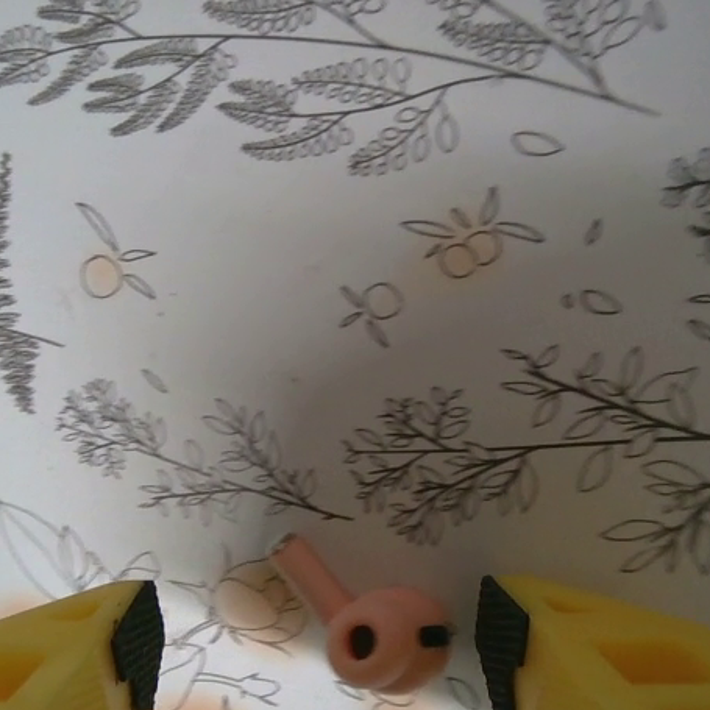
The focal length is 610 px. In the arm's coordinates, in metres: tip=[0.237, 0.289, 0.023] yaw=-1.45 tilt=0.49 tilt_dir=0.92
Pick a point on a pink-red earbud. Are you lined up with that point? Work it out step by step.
Pink-red earbud: at (379, 632)
Where the gripper would land: (339, 582)
Gap right in the picture ~ 0.009 m
Gap up in the picture ~ -0.004 m
Picture right, in the arm's axes = (cos(yaw), sin(yaw)) = (cos(-1.45), sin(-1.45)) = (0.121, -0.993)
Picture up, in the arm's axes = (-sin(yaw), cos(yaw)) = (0.993, 0.121)
Move = gap right * picture right + gap up * picture up = 0.009 * (0.121, -0.993) + (-0.004) * (0.993, 0.121) = (-0.003, -0.009) m
Target = tip + move = (0.237, 0.289) + (-0.003, -0.009) = (0.234, 0.280) m
Distance to move = sqrt((-0.003)**2 + (-0.009)**2) = 0.009 m
Lined up (within 0.02 m)? 0.009 < 0.02, so yes
